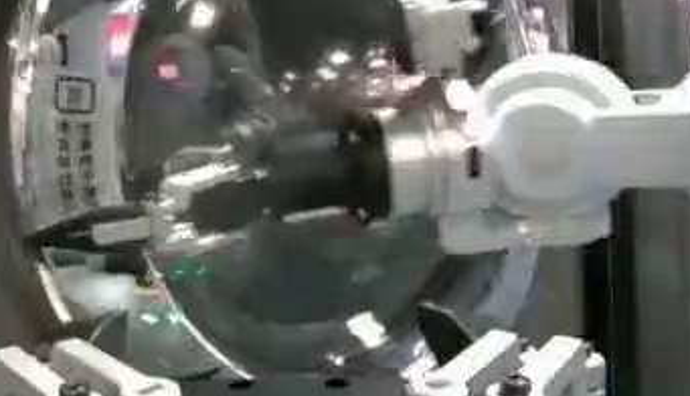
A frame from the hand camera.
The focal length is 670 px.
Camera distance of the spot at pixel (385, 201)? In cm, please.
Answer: Maybe 36.7cm.
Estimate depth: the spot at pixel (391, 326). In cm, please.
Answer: Roughly 62.1cm.
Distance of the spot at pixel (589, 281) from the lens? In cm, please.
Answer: Maybe 84.3cm.
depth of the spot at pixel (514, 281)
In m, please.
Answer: Depth: 0.683m.
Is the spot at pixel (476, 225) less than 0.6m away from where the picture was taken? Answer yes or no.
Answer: Yes
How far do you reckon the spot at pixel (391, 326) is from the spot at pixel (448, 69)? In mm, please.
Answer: It comes to 320mm.
